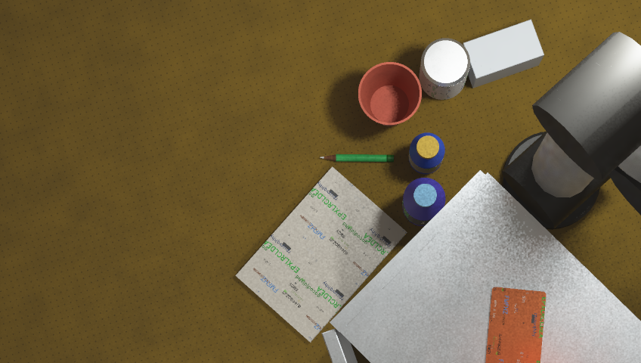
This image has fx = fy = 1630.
(1) What's the camera depth reading for the can at (444, 68)?
Solution: About 2.18 m.
(2) What's the camera depth reading for the cup at (389, 93)?
Solution: About 2.30 m.
(3) What's the camera depth reading for point (152, 32)?
Solution: About 2.32 m.
